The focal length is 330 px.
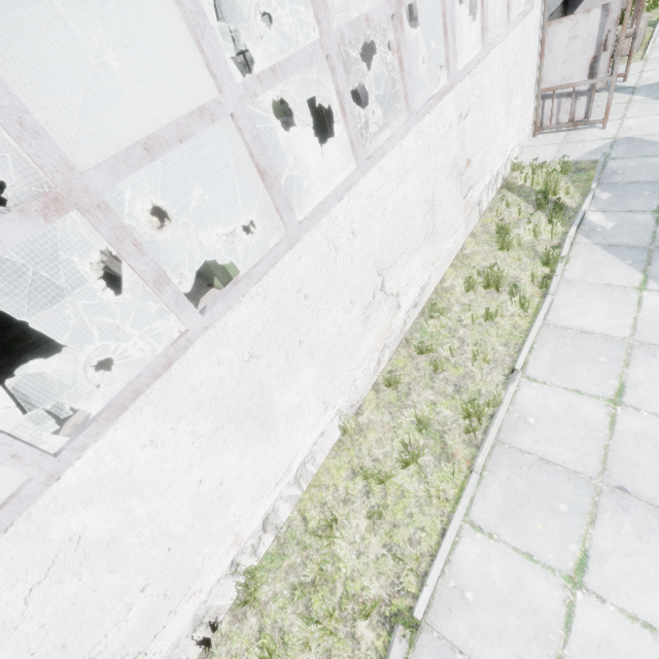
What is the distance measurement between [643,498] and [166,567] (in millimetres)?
4488

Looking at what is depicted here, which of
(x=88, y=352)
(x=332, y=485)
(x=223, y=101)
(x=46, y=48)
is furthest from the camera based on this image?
(x=46, y=48)

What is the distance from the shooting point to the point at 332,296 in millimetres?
3840

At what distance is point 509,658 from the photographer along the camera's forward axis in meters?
2.77

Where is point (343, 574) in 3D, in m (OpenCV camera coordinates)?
(0.15, 2.65, 3.56)

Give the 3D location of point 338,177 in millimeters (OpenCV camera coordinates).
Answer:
(116, -2018, 4379)

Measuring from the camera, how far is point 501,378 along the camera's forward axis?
4469mm

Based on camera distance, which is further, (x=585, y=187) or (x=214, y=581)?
(x=585, y=187)

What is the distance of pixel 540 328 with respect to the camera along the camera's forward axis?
188 inches

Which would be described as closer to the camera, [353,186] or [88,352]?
[353,186]

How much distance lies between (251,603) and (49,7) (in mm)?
16923

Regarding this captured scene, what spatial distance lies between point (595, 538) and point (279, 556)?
3.27 metres

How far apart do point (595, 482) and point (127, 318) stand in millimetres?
10474

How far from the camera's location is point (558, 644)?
2730 mm

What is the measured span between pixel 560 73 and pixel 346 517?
10.6 metres

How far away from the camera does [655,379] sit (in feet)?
12.6

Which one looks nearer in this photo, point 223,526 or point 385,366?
point 223,526

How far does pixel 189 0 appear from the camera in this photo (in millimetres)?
2107

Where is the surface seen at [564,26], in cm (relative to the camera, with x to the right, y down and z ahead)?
(519, -669, 727)

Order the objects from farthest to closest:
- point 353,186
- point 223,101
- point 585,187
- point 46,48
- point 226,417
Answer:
point 46,48
point 585,187
point 353,186
point 226,417
point 223,101

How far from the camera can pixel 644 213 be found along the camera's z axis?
5617mm

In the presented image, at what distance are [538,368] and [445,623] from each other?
310 centimetres

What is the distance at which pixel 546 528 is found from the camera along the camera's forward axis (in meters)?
3.25
